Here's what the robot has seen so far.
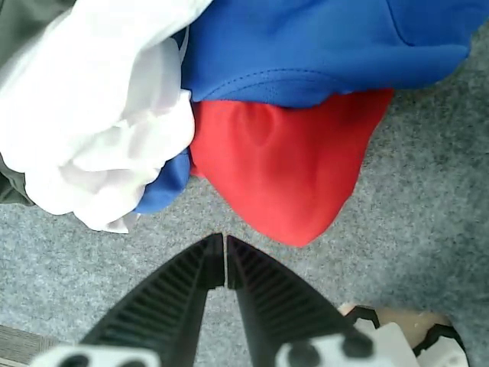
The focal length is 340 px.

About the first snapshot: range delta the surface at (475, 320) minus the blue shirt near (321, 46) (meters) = 0.095
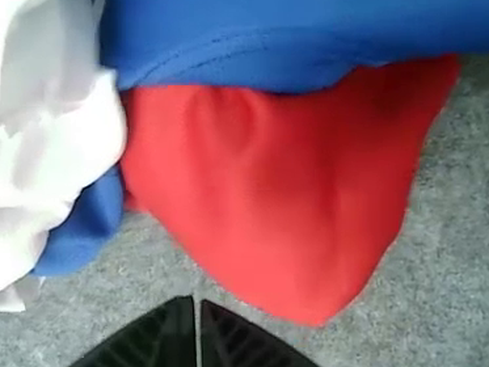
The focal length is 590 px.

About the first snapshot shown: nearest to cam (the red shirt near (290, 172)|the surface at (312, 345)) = surface at (312, 345)
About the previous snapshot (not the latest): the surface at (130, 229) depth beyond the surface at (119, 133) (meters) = 0.076
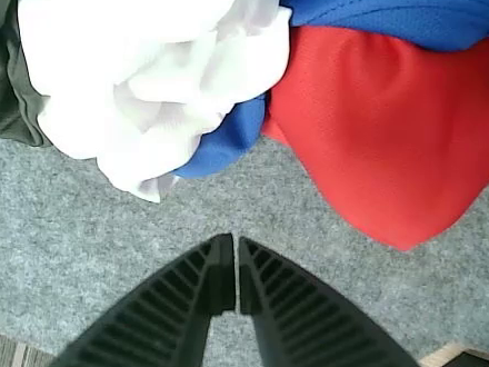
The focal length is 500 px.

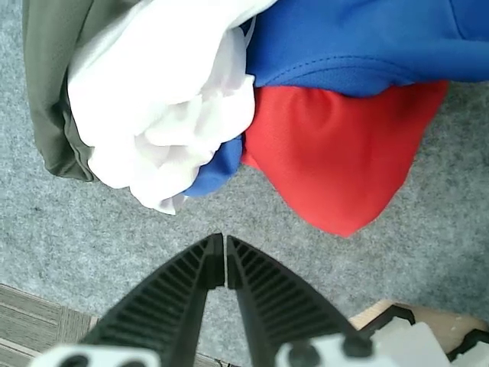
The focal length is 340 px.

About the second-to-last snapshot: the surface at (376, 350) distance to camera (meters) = 0.087
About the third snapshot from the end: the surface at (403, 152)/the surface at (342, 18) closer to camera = surface at (342, 18)
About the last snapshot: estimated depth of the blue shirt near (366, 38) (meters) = 0.143
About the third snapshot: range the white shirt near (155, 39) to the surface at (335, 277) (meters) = 0.157
